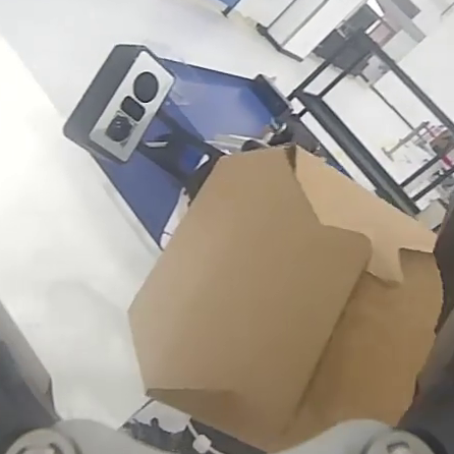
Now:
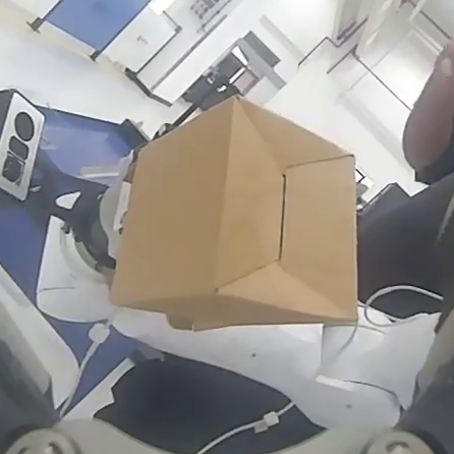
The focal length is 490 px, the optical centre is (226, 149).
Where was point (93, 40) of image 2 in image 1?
out of view
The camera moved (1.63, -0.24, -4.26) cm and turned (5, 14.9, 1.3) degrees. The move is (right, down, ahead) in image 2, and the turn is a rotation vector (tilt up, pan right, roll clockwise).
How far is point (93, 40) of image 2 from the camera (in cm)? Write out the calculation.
Same point in image 1: out of view, so can't triangulate
Depth by eye: about 571.6 cm
